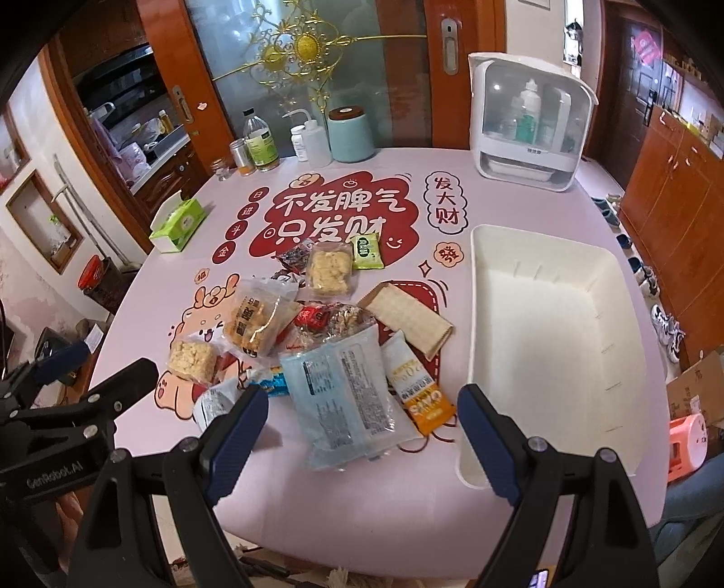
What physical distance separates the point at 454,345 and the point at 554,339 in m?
0.150

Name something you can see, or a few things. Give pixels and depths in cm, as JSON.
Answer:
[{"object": "pale blue packet", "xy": [345, 398], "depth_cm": 29.5}, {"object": "teal canister", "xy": [350, 134], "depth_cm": 55.9}, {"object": "empty white bin", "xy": [556, 334], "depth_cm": 32.0}, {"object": "round table", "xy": [281, 488], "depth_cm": 27.2}, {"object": "white countertop cabinet", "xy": [529, 118], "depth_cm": 38.8}, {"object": "long cracker pack", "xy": [409, 319], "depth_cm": 35.7}]

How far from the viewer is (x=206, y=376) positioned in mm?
348

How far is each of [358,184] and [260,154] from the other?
318 mm

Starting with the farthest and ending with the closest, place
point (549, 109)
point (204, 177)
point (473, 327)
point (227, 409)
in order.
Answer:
1. point (204, 177)
2. point (549, 109)
3. point (227, 409)
4. point (473, 327)

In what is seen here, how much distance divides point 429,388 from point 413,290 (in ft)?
0.503

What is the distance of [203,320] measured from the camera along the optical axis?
42.4 cm

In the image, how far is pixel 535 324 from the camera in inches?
13.16

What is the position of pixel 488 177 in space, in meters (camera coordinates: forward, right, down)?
(0.524, 0.283, -0.301)

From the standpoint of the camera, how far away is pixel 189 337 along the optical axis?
1.343 feet

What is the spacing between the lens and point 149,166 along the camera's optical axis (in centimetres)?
103.8

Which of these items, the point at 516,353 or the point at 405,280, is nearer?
the point at 516,353

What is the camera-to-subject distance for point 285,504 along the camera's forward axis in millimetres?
260

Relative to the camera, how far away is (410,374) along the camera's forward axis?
31.1 centimetres

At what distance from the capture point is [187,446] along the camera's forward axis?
70 millimetres

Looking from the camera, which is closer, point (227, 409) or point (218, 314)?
point (227, 409)

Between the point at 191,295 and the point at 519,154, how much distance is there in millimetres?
715

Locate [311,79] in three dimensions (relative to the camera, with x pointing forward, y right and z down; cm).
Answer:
(52.4, -13.3, -60.6)
